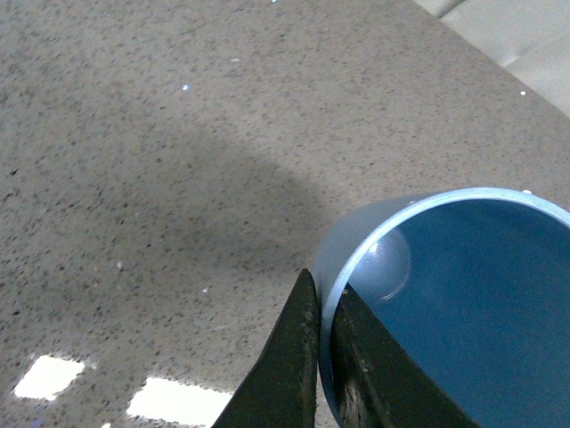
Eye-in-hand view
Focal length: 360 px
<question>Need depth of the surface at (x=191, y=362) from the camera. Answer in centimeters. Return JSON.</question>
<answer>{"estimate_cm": 21}</answer>
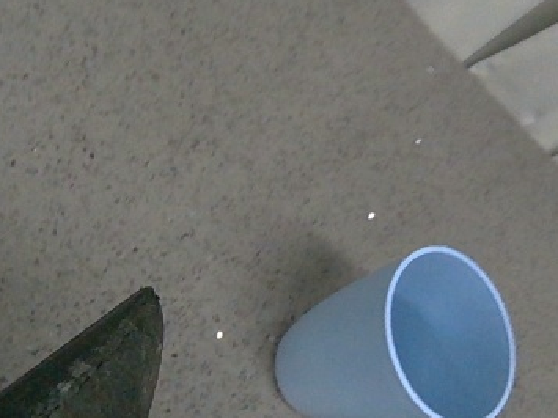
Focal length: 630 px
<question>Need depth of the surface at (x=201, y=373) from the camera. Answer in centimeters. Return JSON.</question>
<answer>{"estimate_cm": 31}</answer>
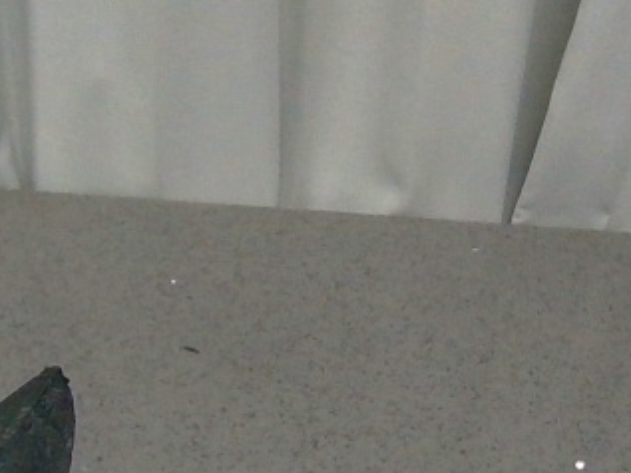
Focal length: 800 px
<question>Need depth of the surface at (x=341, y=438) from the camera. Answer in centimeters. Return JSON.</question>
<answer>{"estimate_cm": 46}</answer>
